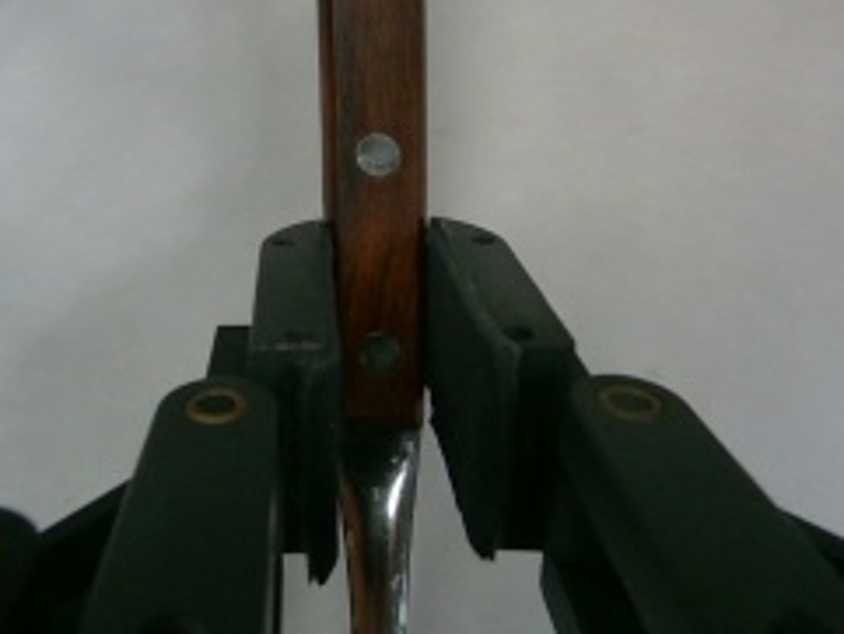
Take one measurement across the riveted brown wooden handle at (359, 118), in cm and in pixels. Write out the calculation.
Real size ~ 1.1 cm
Edge pixels: (323, 119), (421, 118)
Size in the image = sqrt((421 - 323)**2 + (119 - 118)**2) = 98 px
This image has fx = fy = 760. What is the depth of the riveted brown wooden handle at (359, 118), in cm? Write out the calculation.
Distance = focal length * real size / size in the image = 760 * 1.1 / 98 = 8.5 cm
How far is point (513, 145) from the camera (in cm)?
13.9
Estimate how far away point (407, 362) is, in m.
0.09
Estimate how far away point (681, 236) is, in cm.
13.6
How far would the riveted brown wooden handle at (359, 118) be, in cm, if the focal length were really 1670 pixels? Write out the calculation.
Distance = focal length * real size / size in the image = 1670 * 1.1 / 98 = 18.7 cm
